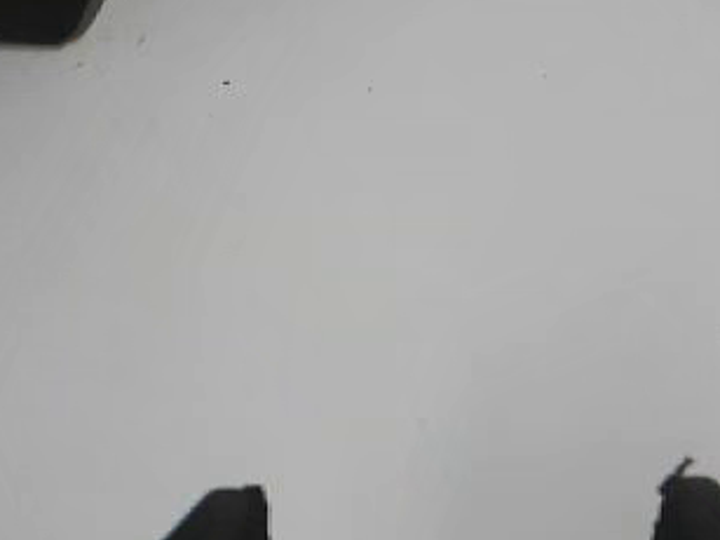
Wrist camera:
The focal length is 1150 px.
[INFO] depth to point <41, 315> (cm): 38.1
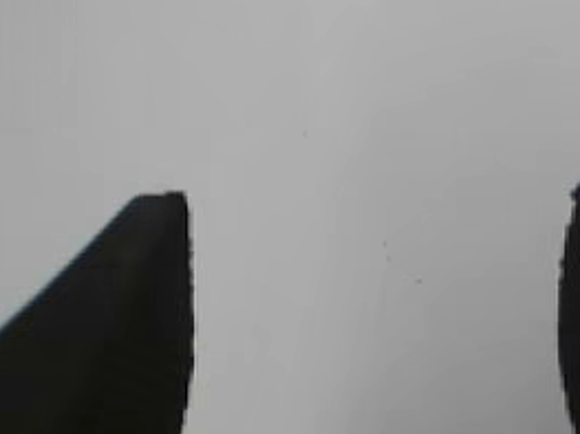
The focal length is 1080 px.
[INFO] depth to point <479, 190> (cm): 33.7
